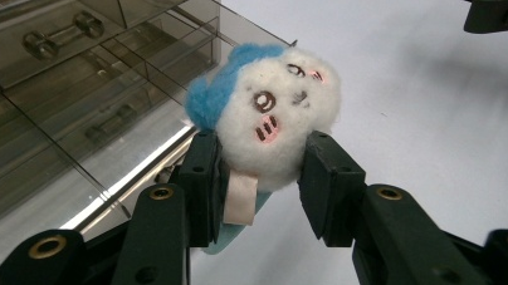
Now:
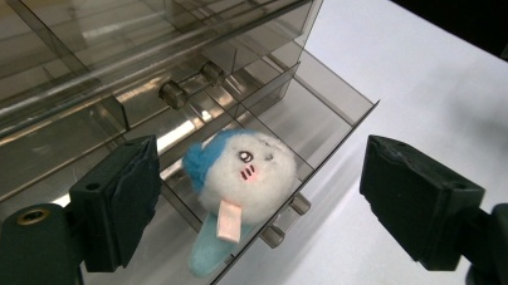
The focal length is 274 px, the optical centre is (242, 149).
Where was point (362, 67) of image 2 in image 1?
[309, 23]
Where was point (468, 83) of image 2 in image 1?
[425, 26]
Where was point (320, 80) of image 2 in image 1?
[239, 32]
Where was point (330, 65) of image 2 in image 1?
[273, 26]
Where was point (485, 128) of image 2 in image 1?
[442, 68]
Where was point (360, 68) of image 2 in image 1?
[306, 25]
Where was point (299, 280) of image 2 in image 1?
hidden
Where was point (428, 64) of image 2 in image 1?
[382, 13]
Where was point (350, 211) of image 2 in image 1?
hidden
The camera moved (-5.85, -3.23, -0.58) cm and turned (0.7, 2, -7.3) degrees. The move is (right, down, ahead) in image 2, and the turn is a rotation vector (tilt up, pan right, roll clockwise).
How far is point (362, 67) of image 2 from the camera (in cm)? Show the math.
Same point in image 1: (309, 23)
Lens distortion: small
Corrected for the turn = (309, 23) rotated by (-0.7, -2, 7.3) degrees = (314, 37)
Shift in x = 314 − 362 = -48 px
Pixels from centre = 314 − 242 = 72 px
Depth = (focal length × move right − pixels from centre × move ahead) ÷ shift = (274 × (-5.85) − 72 × (-0.58)) ÷ (-48) = (-1602.9 − (-41.76)) ÷ (-48) = -1561.14 ÷ (-48) = 32.5 cm
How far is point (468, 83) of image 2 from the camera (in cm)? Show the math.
Same point in image 1: (425, 26)
Lens distortion: small
Corrected for the turn = (425, 26) rotated by (-0.7, -2, 7.3) degrees = (424, 56)
Shift in x = 424 − 468 = -44 px
Pixels from centre = 424 − 242 = 182 px
Depth = (focal length × move right − pixels from centre × move ahead) ÷ shift = (274 × (-5.85) − 182 × (-0.58)) ÷ (-44) = (-1602.9 − (-105.56)) ÷ (-44) = -1497.34 ÷ (-44) = 34.0 cm
